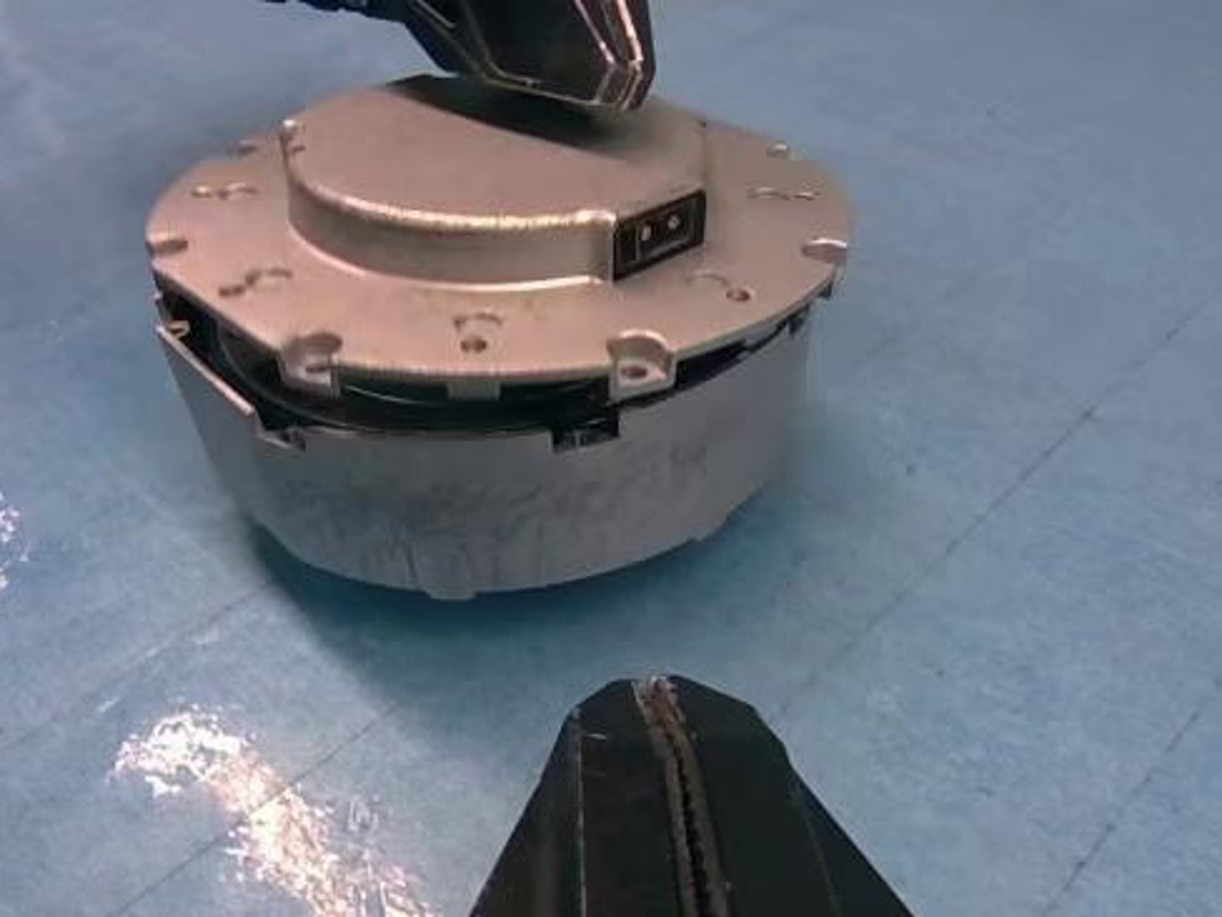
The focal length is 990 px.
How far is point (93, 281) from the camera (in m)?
0.227
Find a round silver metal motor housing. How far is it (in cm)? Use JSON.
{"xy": [499, 489], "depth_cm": 12.3}
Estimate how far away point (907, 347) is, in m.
0.187
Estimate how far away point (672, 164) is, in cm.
13.1
